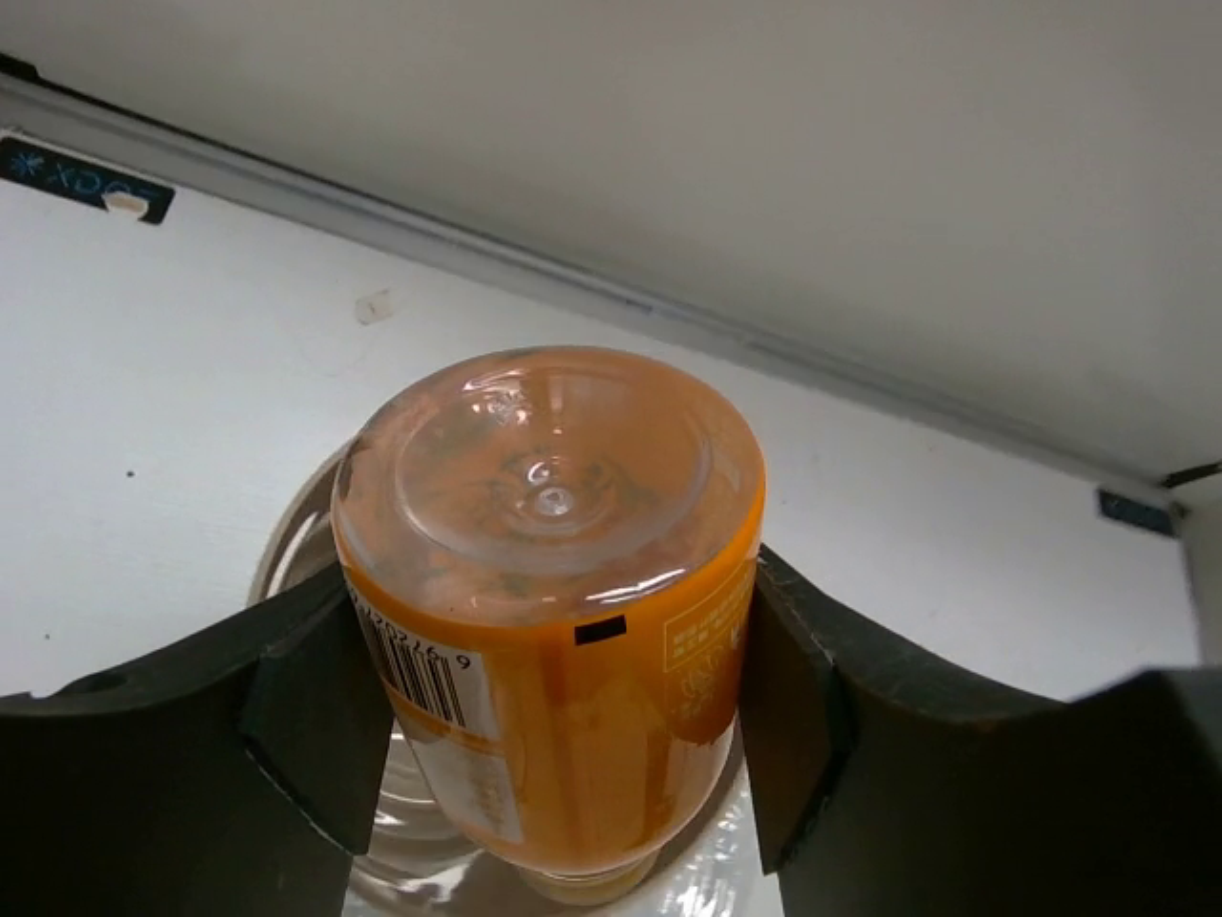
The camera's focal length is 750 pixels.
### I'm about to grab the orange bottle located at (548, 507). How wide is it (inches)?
Probably around 2.2 inches.

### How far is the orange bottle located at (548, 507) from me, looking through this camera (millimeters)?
It's about 104 millimeters away.

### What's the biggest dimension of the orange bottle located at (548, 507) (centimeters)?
Around 8.3 centimeters, longest side.

